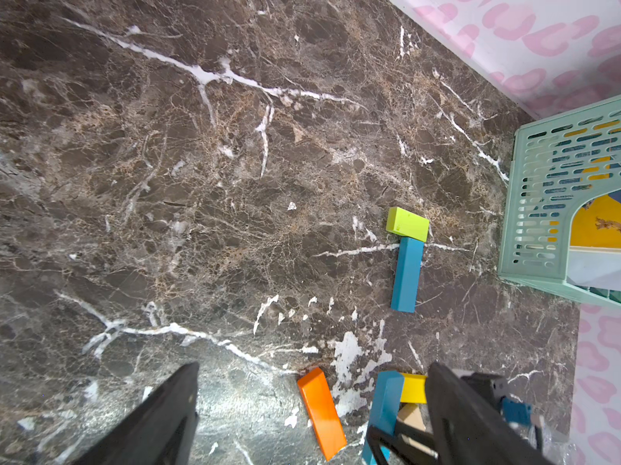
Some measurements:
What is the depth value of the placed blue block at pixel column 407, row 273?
That's 337mm.
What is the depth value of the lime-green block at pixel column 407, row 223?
That's 337mm.
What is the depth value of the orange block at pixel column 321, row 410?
That's 286mm.
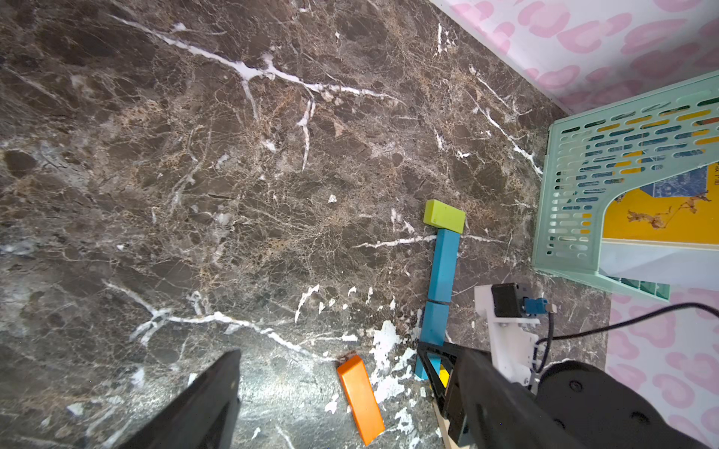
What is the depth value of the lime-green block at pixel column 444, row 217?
That's 337mm.
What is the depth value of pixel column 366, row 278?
That's 303mm.
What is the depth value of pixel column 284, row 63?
That's 261mm.
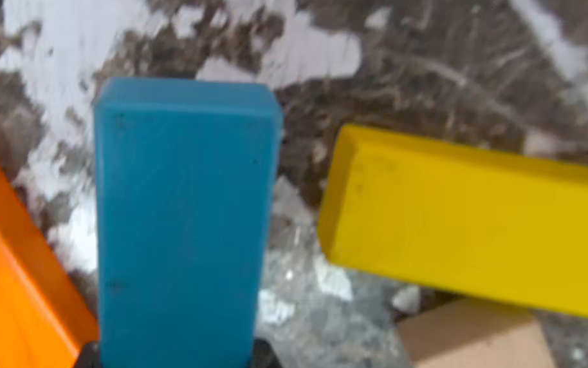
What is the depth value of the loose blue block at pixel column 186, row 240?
That's 71mm.
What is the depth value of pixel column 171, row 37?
That's 101mm.
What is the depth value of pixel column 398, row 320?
That's 140mm.
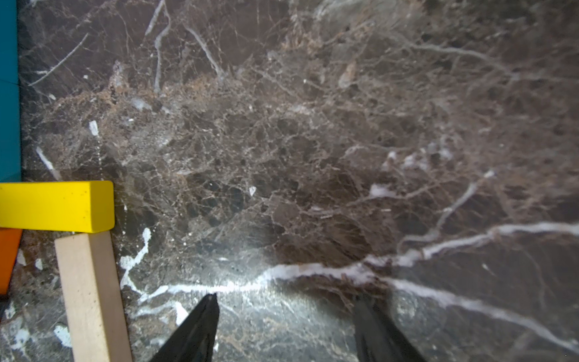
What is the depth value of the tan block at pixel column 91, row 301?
That's 136mm.
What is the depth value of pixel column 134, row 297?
That's 147mm.
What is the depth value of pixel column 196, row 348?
That's 73mm.
